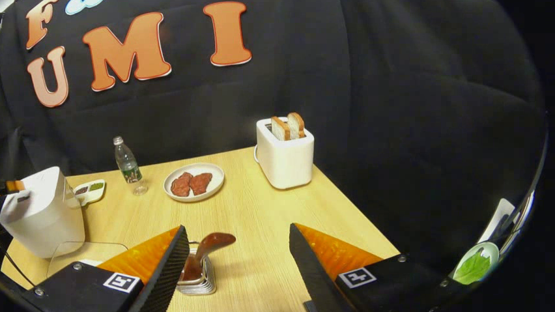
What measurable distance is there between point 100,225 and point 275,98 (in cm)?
79.5

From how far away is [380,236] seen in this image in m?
0.365

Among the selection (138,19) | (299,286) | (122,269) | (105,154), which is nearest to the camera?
(122,269)

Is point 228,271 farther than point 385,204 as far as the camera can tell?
No

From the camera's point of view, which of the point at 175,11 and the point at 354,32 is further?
the point at 354,32

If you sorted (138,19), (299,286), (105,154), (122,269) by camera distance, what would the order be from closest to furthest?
(122,269) → (299,286) → (138,19) → (105,154)

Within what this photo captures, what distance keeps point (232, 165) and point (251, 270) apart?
0.445 m

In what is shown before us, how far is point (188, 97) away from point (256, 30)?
392mm

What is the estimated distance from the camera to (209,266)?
30.8cm

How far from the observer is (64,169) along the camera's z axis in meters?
0.679

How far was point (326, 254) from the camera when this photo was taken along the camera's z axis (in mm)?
105

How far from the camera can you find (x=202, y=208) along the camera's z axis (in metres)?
0.504

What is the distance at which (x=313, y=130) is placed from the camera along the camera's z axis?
2.956 ft

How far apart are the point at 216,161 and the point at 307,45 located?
62.9 cm

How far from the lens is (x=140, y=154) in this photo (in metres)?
0.751

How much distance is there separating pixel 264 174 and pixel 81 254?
1.922 feet

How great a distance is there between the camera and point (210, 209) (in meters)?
0.498

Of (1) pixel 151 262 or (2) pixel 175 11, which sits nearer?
(1) pixel 151 262

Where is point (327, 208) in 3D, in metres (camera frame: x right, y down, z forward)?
(0.123, 0.140, 0.470)

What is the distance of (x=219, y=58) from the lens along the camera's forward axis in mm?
655

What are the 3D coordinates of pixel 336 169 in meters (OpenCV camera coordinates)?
(0.308, 0.084, 1.048)

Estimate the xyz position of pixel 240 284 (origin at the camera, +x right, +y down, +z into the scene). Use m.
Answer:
(-0.049, 0.259, 0.295)

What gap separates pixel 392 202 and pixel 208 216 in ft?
2.416
